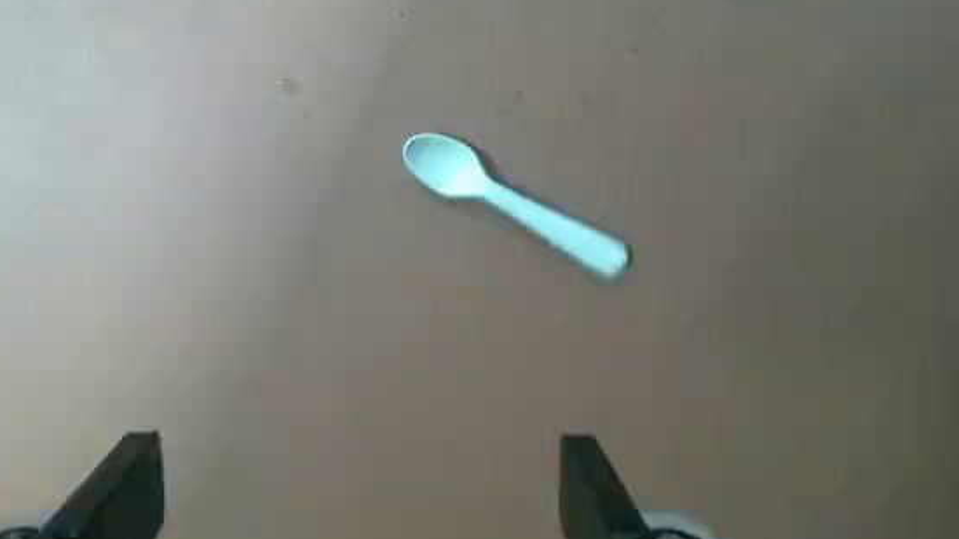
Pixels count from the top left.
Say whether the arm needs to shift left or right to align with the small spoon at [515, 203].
Right, that's it.
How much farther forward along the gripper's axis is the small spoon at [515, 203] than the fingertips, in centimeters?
The small spoon at [515, 203]: 25.6 cm.
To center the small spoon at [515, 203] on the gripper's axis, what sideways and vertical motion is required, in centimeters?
Move the gripper 7.5 cm to the right and 2.7 cm up.
